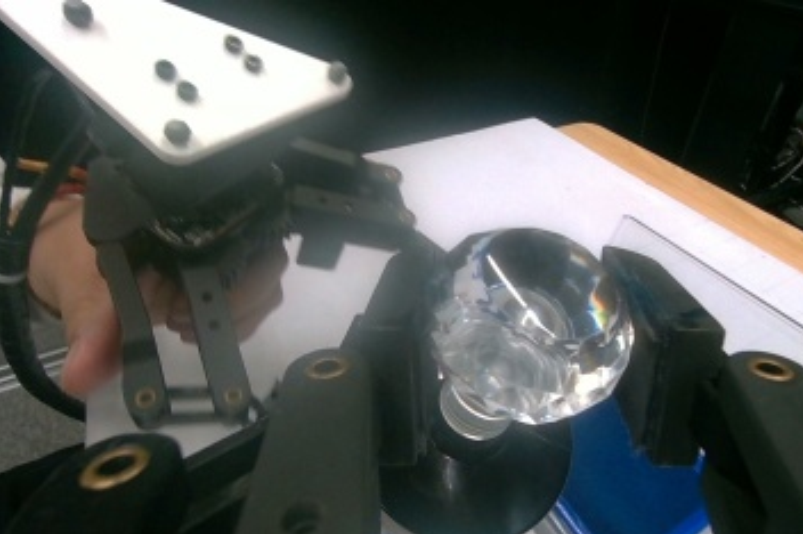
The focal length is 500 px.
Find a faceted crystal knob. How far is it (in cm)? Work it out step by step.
Pixel: (530, 336)
Edges: (433, 344), (629, 312)
Apparent size = √((629 - 433)² + (344 - 312)²) = 199 px
Actual size ≈ 3.5 cm
Distance = focal length × actual size / apparent size = 500 × 3.5 / 199 = 8.8 cm
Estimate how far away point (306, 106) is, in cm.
14.4
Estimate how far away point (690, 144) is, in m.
1.583
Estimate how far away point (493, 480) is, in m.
0.108
